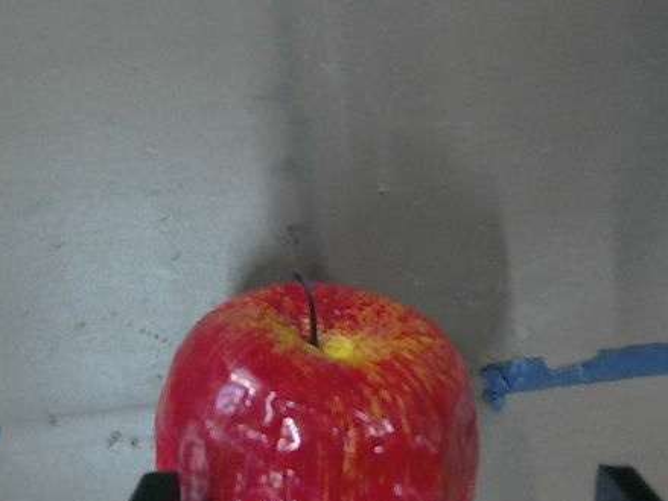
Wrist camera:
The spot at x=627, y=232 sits 19.8 centimeters from the camera.
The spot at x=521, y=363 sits 20.9 centimeters from the camera.
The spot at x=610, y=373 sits 20.9 centimeters from the camera.
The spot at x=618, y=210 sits 19.7 centimeters from the camera.
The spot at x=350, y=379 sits 14.4 centimeters from the camera.
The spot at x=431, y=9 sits 18.6 centimeters from the camera.
